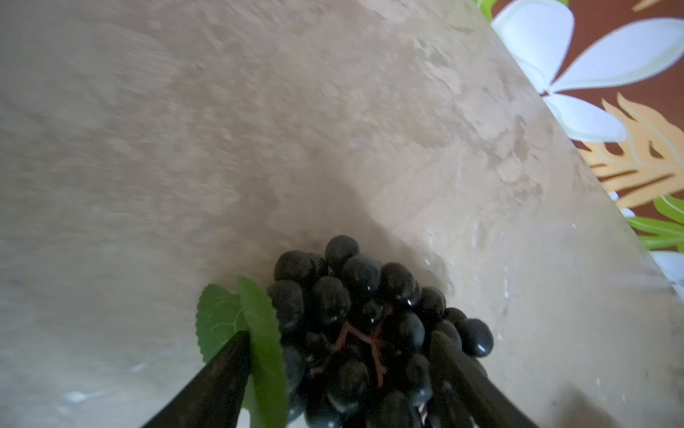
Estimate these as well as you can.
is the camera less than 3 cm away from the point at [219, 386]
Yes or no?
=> no
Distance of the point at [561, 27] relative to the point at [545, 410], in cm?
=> 36.2 cm
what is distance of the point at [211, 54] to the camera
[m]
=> 0.124 m
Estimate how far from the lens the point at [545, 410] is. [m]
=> 0.222 m
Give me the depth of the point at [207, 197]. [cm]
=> 11.7 cm
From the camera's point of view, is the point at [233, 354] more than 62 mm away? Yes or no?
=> yes
